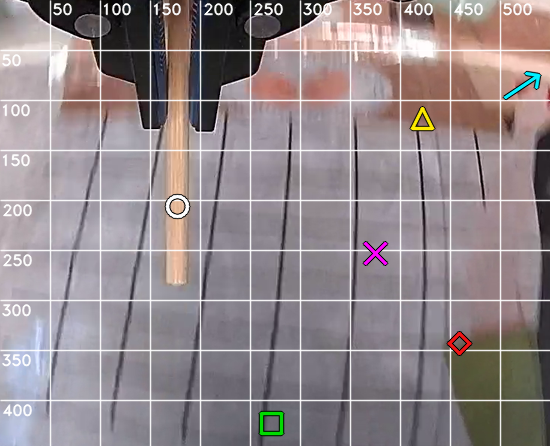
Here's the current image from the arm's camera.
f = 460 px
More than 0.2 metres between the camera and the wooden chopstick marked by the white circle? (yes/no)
no
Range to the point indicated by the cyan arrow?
about 0.293 metres
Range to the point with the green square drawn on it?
about 0.224 metres
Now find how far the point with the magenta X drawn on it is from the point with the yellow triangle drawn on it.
about 0.095 metres
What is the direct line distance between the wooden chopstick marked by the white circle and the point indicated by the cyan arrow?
about 0.302 metres
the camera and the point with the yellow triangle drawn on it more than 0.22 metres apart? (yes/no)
yes
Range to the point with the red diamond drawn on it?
about 0.236 metres
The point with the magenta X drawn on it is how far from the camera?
about 0.254 metres
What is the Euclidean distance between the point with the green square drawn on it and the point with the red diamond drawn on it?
about 0.111 metres
